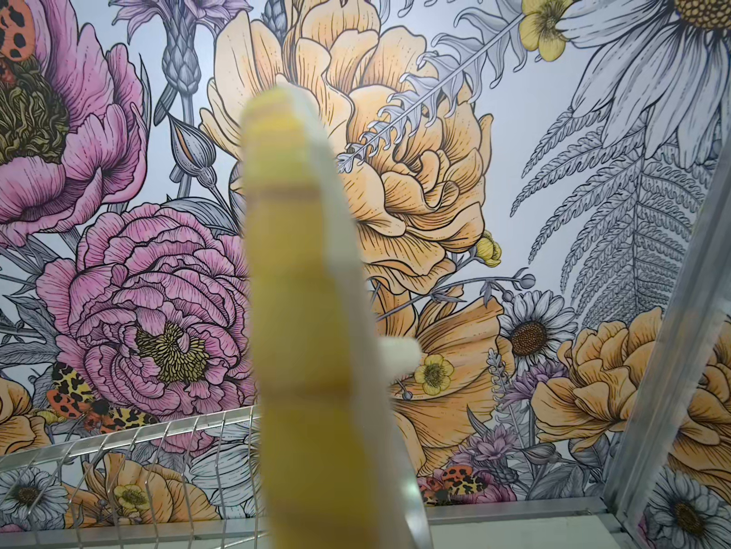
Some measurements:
For the surface at x=548, y=448 versus the surface at x=134, y=292, closer to the camera is the surface at x=134, y=292.
Of the surface at x=197, y=157 and the surface at x=678, y=458, the camera is farther from the surface at x=678, y=458.
The segment joining the surface at x=134, y=292 and the surface at x=605, y=296 has a length of 63 cm.
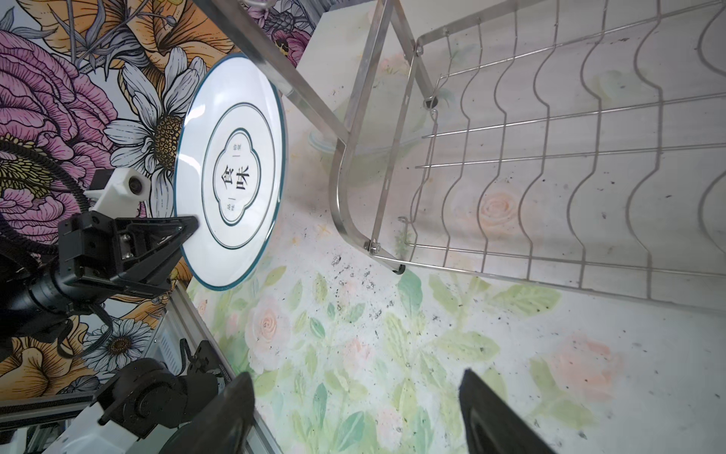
For the held plate located at x=231, y=169 versus the surface at x=298, y=92, closer to the camera is the surface at x=298, y=92.
Of the surface at x=610, y=84 and the surface at x=281, y=148, the camera is farther from the surface at x=610, y=84.
The segment joining the surface at x=69, y=179 and the held plate located at x=231, y=169 has a length of 40 cm.
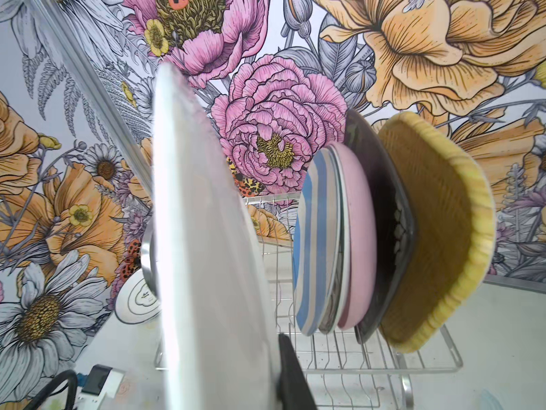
For the racked plates located at x=357, y=241 versus the surface at x=342, y=39, closer to the camera is the racked plates located at x=357, y=241.
Of the surface at x=335, y=91 and the surface at x=362, y=260, the camera is farther from the surface at x=335, y=91.
The segment joining the surface at x=517, y=339 and the surface at x=362, y=260 has a length of 57 cm.
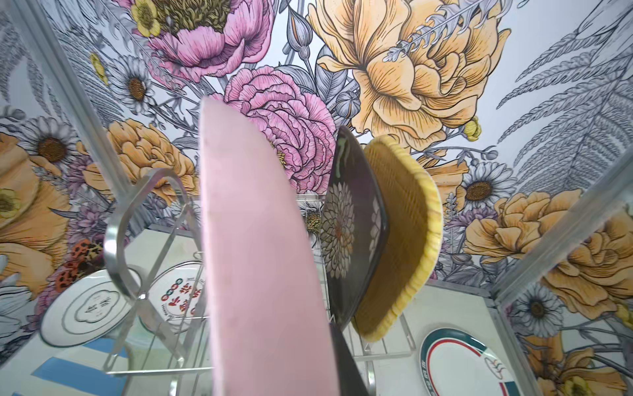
For the black flowered plate located at x=352, y=225 versus the surface at x=307, y=37, closer to the camera is the black flowered plate located at x=352, y=225.
Of the surface at x=548, y=114 and the surface at x=437, y=321, the camera is farther from the surface at x=437, y=321.
The segment joining the surface at x=95, y=13 and the black flowered plate located at x=352, y=225 has a length of 65 cm.
